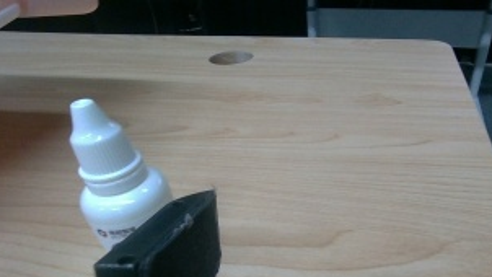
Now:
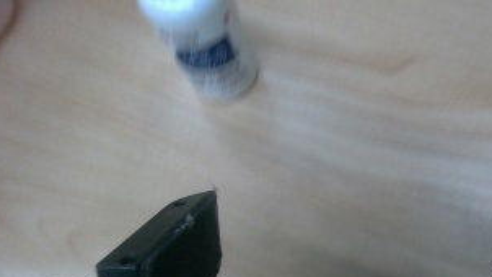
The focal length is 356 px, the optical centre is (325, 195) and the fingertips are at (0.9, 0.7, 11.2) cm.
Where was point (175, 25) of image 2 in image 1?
[113, 223]
